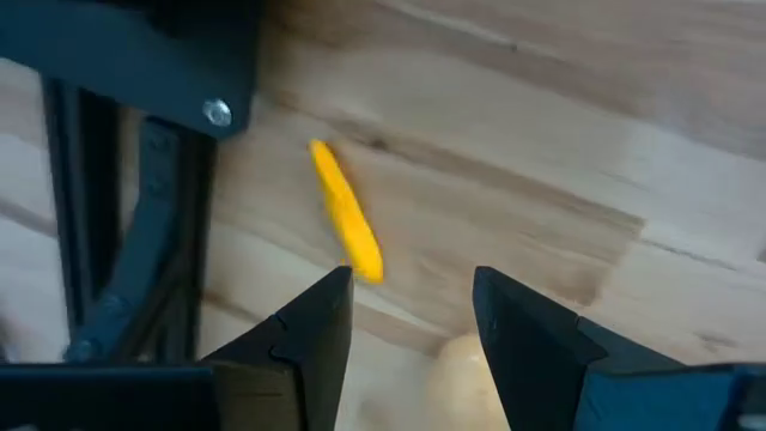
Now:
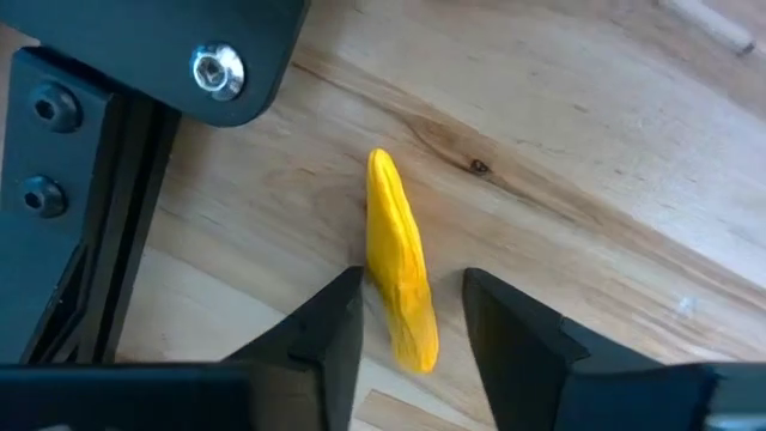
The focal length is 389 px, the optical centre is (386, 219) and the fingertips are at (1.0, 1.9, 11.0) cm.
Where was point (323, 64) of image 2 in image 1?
[281, 97]
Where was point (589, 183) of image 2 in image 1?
[449, 144]
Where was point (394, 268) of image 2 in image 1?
[343, 220]
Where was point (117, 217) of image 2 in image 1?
[190, 199]
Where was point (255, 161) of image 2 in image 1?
[258, 158]
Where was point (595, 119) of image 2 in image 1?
[442, 104]
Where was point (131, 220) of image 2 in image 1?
[199, 201]
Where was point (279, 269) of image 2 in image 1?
[288, 225]
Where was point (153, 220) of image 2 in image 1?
[213, 201]
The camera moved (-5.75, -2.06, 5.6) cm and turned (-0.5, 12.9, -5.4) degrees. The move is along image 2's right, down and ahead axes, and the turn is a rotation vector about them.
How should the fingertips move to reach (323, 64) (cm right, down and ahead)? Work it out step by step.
In image 1: (281, 97)
Lens distortion: small
With the camera's turn undone = (281, 97) rotated by (0.5, -12.9, 5.4) degrees = (193, 68)
Shift in x = 193 − 323 = -130 px
Pixels from centre = 193 − 386 = -193 px
Depth = (focal length × move right − pixels from centre × move ahead) / shift = (389 × (-5.75) − (-193) × 5.6) / (-130) = (-2236.75 − (-1080.8)) / (-130) = -1155.95 / (-130) = 8.9 cm
Right of the camera = (x − centre x) × depth / focal length = (323 − 386) × 8.9 / 389 = -1.4 cm
Down from the camera = (y − centre y) × depth / focal length = (64 − 219) × 8.9 / 389 = -3.5 cm
Offset = (right, down, depth) − fingertips = (-1.4, -3.5, 8.9) − (1.0, 1.9, 11.0) = (-2.4, -5.4, -2.1) cm
Between the fingers? no
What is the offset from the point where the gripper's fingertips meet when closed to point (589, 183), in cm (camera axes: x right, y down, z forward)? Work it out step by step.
In image 1: (449, 144)
Lens distortion: small
With the camera's turn undone = (449, 144) rotated by (0.5, -12.9, 5.4) degrees = (368, 144)
Shift in x = 368 − 589 = -221 px
Pixels from centre = 368 − 386 = -18 px
Depth = (focal length × move right − pixels from centre × move ahead) / shift = (389 × (-5.75) − (-18) × 5.6) / (-221) = (-2236.75 − (-100.8)) / (-221) = -2135.95 / (-221) = 9.7 cm
Right of the camera = (x − centre x) × depth / focal length = (589 − 386) × 9.7 / 389 = 5.1 cm
Down from the camera = (y − centre y) × depth / focal length = (183 − 219) × 9.7 / 389 = -0.9 cm
Offset = (right, down, depth) − fingertips = (5.1, -0.9, 9.7) − (1.0, 1.9, 11.0) = (4.1, -2.8, -1.3) cm
Between the fingers? no
